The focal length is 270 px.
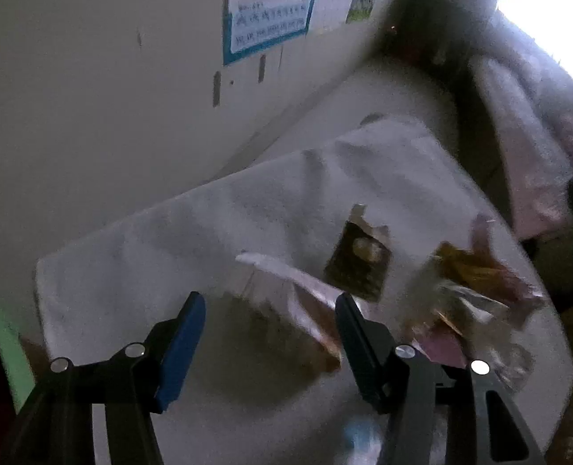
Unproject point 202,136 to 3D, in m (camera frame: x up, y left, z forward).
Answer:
(0.221, 0.191, 0.576)

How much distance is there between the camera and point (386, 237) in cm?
22.8

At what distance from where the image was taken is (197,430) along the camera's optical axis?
0.145 meters

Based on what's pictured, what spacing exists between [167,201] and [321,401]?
8.45 inches

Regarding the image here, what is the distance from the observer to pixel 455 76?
64.18 inches

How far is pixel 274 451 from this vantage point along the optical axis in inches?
5.76

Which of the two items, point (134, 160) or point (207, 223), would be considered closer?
point (207, 223)

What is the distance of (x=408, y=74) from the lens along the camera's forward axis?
1601mm

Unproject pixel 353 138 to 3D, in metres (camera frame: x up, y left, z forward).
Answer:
(0.117, -0.085, 0.319)

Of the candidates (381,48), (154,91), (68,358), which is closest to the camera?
(68,358)

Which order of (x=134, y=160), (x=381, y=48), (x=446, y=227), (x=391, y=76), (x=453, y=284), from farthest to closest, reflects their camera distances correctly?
(x=381, y=48), (x=391, y=76), (x=134, y=160), (x=446, y=227), (x=453, y=284)

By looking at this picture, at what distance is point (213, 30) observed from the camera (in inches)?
15.37

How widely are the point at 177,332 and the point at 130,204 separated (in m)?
0.488

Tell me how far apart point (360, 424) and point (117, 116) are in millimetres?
489

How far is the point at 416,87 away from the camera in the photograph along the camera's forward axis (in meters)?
1.489

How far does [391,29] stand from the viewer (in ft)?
5.146

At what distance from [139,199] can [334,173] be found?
40.9 centimetres

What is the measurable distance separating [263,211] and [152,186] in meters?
0.378

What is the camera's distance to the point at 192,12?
0.320 metres

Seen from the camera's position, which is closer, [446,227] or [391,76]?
[446,227]

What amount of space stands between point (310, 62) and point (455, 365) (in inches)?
38.91

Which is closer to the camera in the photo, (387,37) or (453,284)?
(453,284)

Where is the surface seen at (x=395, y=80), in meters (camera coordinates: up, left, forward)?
(0.983, -0.721, 1.468)
